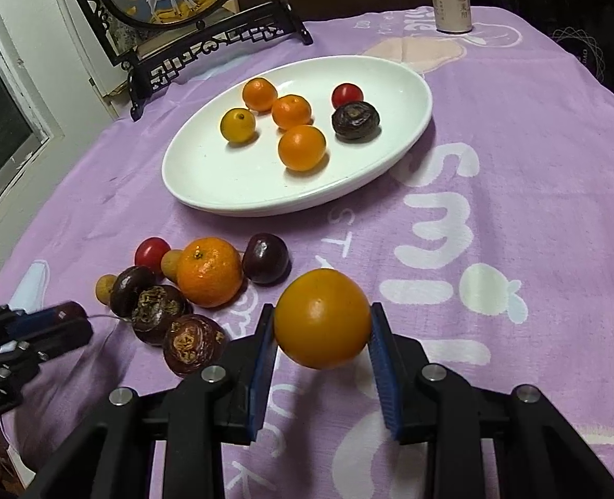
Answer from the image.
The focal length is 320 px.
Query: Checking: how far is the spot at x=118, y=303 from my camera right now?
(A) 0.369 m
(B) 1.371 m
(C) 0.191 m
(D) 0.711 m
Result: (C)
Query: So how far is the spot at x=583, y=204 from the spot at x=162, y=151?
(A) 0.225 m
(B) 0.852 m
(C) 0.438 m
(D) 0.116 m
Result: (C)
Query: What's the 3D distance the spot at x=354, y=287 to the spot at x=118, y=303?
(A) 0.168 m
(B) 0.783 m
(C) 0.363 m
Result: (A)
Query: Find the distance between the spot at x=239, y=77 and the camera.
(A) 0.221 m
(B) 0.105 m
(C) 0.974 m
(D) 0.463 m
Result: (D)
